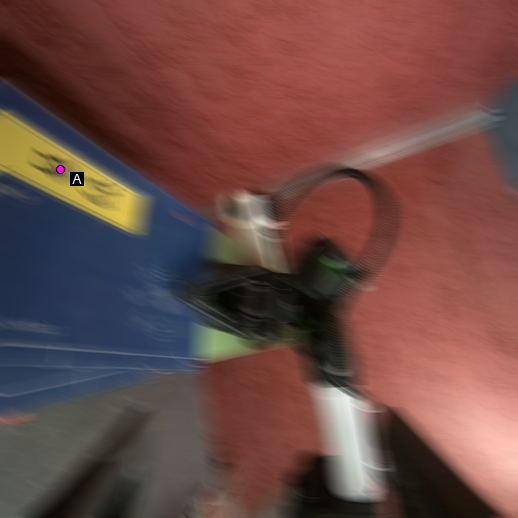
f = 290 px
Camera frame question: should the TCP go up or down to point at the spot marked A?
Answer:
up
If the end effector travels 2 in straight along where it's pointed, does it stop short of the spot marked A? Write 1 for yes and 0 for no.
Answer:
1
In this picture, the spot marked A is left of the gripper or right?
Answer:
left
